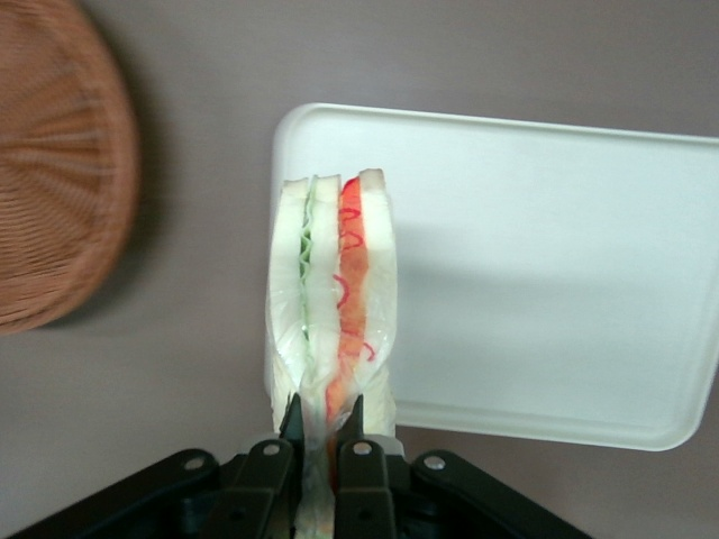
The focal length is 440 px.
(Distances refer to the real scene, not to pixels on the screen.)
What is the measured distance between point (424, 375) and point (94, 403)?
1.030 ft

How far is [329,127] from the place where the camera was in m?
0.34

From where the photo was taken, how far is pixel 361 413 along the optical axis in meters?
0.14

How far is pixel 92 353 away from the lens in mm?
402

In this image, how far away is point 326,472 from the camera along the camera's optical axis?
12.6 cm

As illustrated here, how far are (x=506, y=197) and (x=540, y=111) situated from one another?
6.9 cm

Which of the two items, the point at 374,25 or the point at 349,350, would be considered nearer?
the point at 349,350

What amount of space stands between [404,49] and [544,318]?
24.5 cm

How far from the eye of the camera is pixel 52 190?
1.168 ft

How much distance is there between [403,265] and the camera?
367 millimetres

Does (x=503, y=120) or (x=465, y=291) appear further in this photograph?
(x=465, y=291)

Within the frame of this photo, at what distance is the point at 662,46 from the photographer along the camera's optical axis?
0.32 metres

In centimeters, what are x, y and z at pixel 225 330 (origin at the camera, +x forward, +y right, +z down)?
(39.0, -12.3, 5.0)

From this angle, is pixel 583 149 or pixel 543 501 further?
pixel 543 501

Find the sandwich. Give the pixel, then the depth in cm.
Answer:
[335,304], 14.6 cm

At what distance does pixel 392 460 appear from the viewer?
0.12m

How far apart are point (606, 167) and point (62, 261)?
45.0 centimetres

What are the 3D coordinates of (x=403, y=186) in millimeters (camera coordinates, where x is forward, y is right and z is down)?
(352, 33, -71)
